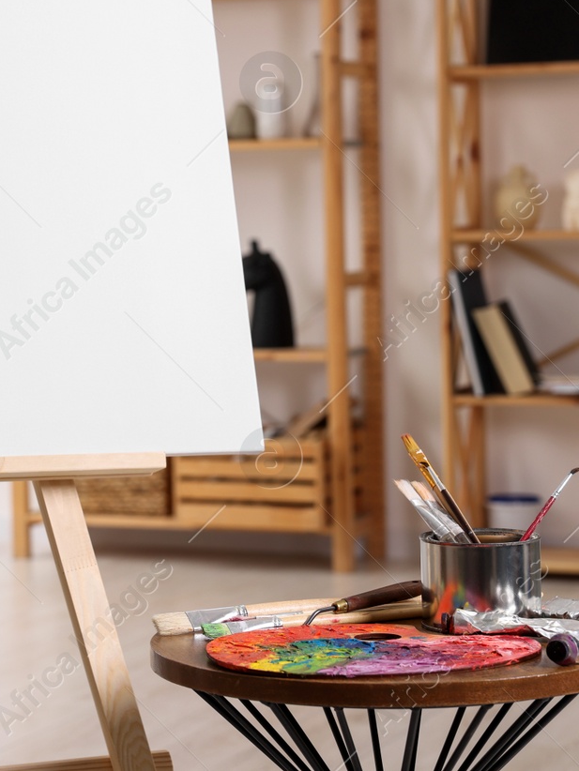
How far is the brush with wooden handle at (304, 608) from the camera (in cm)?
157.2
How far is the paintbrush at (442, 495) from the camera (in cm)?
153.0
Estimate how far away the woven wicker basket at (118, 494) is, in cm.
419.5
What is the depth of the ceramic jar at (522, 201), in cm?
399.0
